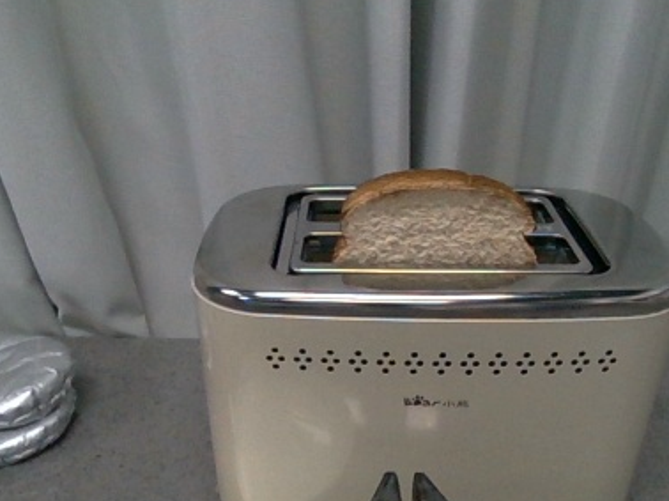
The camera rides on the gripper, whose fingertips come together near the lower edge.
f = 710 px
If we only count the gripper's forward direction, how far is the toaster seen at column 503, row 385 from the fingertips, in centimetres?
21.5 cm from the fingertips.
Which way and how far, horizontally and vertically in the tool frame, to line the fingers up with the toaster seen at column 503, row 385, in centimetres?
It's 7.8 cm right and 12.9 cm down.
